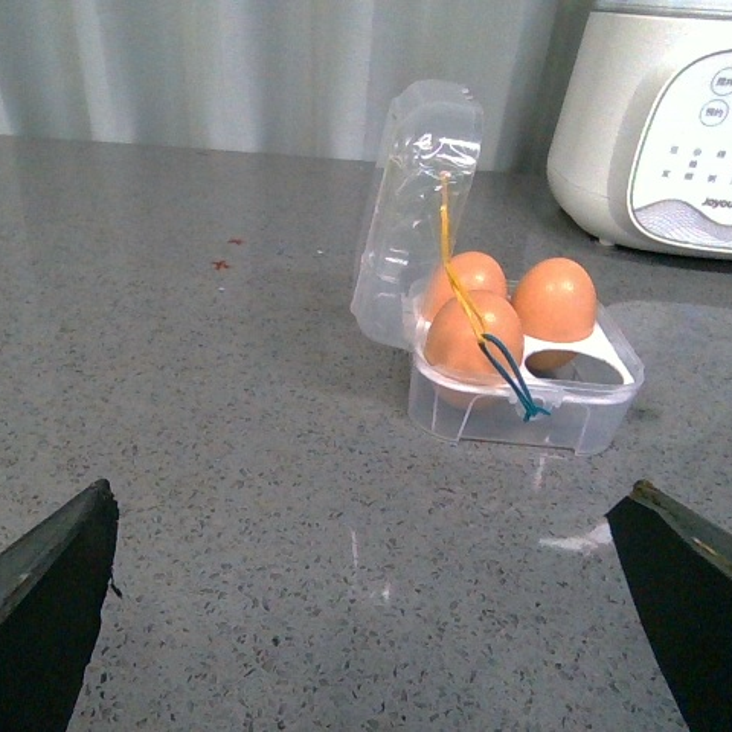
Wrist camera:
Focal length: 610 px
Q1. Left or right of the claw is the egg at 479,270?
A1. right

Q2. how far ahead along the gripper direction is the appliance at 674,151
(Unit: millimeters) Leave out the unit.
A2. 363

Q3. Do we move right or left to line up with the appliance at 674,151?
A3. right

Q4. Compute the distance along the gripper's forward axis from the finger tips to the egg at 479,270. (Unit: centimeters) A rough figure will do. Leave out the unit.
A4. 20

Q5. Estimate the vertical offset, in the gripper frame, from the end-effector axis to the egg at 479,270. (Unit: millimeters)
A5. down by 32

